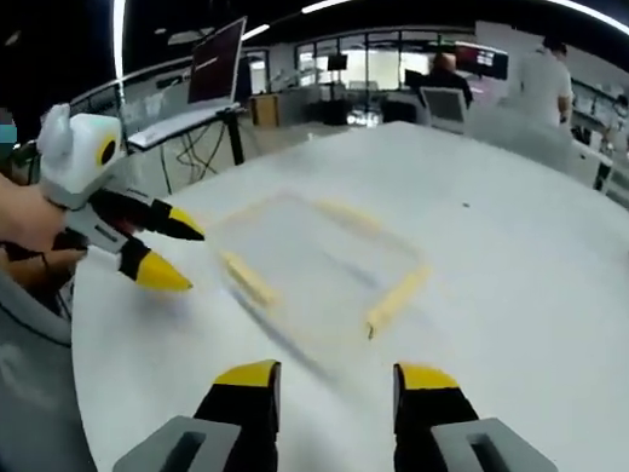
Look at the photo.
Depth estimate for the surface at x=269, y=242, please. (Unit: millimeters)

325 mm or so.

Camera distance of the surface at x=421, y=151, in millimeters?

Its depth is about 616 mm.

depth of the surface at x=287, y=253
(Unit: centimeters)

The surface at x=287, y=253 sits about 30.4 cm away.

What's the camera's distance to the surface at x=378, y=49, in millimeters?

Close to 4006 mm.

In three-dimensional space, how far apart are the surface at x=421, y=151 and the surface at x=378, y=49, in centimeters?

Looks like 497.4 cm.

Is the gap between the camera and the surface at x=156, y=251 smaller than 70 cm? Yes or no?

Yes

